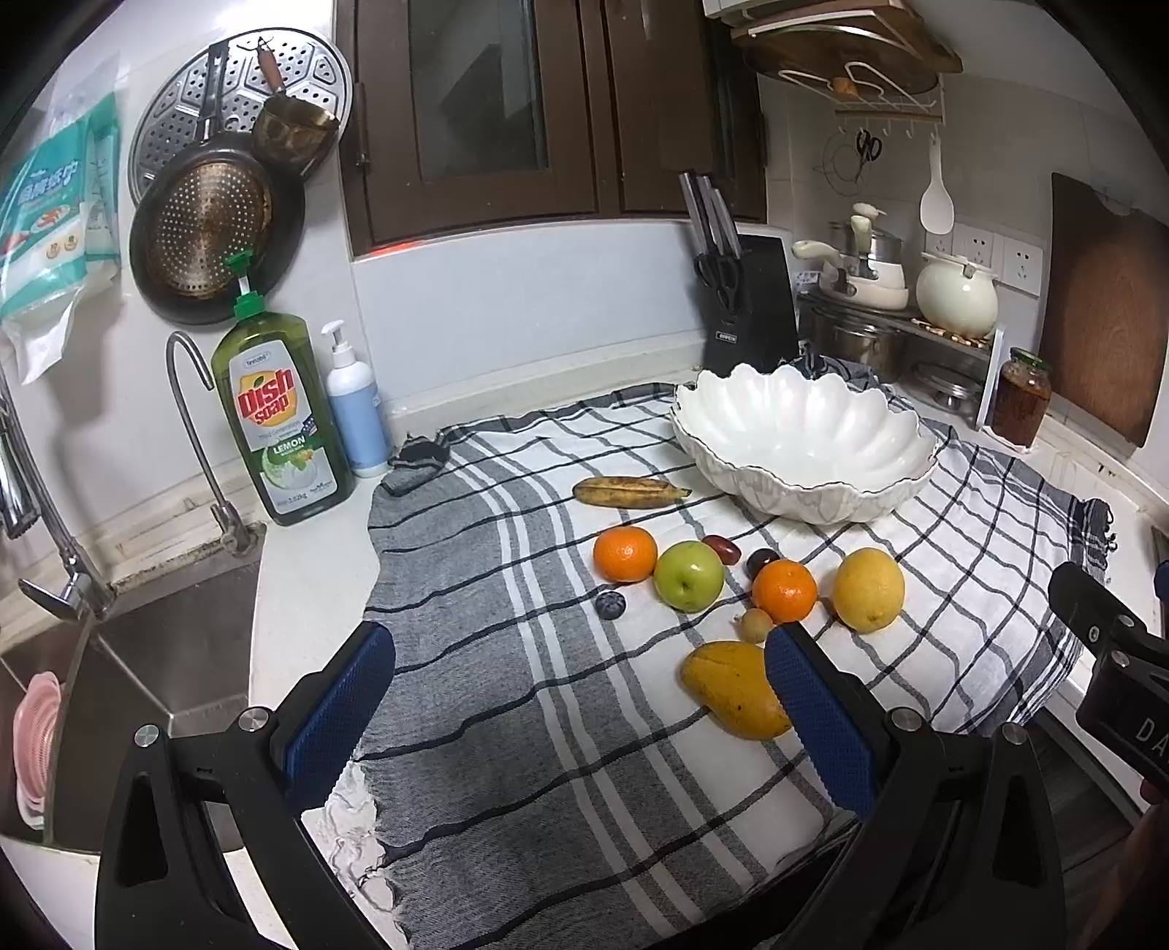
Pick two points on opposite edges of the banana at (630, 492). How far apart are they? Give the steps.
True size ≈ 10.6 cm
Opposite edges: (573, 492), (690, 492)
Size in the image = 690 - 573 = 117 px
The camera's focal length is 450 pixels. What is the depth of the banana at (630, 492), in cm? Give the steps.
Depth = focal length * true size / size in the image = 450 * 10.6 / 117 = 40.8 cm
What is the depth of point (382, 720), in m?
0.237
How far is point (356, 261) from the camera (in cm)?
43.0
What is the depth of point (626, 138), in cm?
54.4
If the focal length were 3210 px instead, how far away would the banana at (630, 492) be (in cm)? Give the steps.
Depth = focal length * true size / size in the image = 3210 * 10.6 / 117 = 290.8 cm
